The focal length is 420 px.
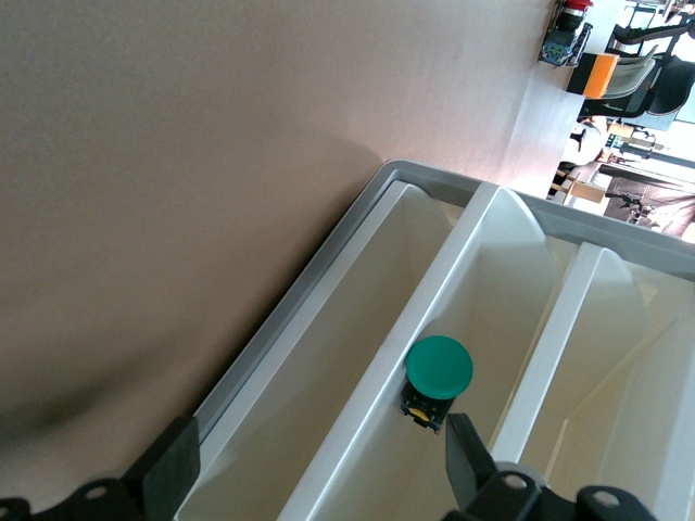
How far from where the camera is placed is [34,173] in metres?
0.126

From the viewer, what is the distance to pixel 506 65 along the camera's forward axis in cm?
47.6

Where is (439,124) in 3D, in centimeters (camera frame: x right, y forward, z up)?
(7.9, 37.8, 12.7)

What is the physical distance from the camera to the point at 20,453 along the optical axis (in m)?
0.159

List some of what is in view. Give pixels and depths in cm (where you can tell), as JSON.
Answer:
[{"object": "button", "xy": [438, 369], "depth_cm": 22.4}, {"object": "drawer", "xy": [327, 381]}]

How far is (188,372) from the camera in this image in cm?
22.3

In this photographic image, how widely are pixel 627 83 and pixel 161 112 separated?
5.181 feet

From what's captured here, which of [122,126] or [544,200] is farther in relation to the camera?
[544,200]

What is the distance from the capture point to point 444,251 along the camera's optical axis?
246mm

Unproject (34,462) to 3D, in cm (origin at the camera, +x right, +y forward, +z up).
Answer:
(-12.6, 16.6, -7.9)

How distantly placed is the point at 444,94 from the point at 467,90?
2.16 inches

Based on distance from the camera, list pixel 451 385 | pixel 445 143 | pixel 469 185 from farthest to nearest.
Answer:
pixel 445 143 → pixel 469 185 → pixel 451 385

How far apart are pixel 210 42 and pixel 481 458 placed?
0.170 m

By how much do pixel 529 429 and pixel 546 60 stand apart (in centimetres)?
56.6

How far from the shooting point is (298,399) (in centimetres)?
26.6

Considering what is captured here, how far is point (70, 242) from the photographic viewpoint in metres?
0.143

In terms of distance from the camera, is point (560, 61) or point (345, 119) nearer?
point (345, 119)

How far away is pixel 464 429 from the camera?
13.5 cm
